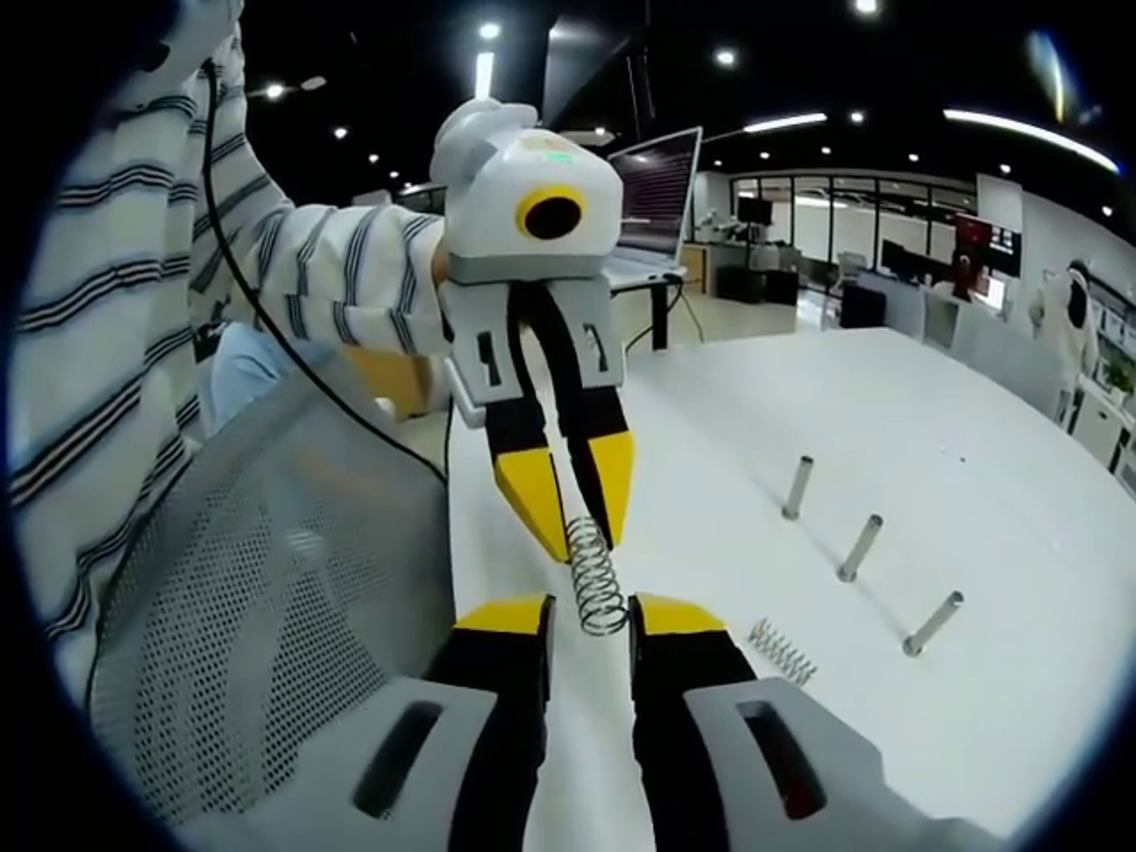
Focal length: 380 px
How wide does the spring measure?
0.017 m
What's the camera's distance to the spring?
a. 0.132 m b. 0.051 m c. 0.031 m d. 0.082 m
a.
